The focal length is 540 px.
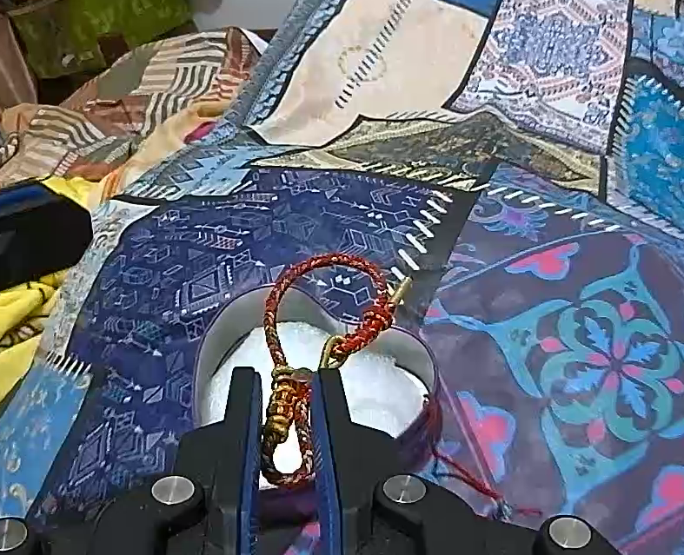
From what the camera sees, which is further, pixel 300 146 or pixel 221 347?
pixel 300 146

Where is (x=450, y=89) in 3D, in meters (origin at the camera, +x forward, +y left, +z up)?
(0.529, -0.117, 0.194)

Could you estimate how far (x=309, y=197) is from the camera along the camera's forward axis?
1.006 feet

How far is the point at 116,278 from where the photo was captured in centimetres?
31.4

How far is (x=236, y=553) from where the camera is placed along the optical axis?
6.9cm

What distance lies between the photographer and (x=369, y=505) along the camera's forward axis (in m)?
0.078

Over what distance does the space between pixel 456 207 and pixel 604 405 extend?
13.3 cm

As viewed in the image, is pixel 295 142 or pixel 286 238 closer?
pixel 286 238

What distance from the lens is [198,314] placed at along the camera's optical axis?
0.265m

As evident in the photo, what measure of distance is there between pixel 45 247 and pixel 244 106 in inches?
18.10

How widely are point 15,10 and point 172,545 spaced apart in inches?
71.60

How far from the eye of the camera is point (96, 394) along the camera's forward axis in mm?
257

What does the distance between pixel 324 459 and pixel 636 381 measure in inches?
6.99

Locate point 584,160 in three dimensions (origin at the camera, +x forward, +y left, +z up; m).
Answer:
(0.383, -0.192, 0.088)

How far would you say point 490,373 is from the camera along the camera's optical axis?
0.229 metres

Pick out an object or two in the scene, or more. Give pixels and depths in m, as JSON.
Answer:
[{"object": "blue patchwork cover", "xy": [598, 219], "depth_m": 0.279}]

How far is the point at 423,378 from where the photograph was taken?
20.7 centimetres

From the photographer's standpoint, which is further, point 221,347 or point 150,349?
point 150,349
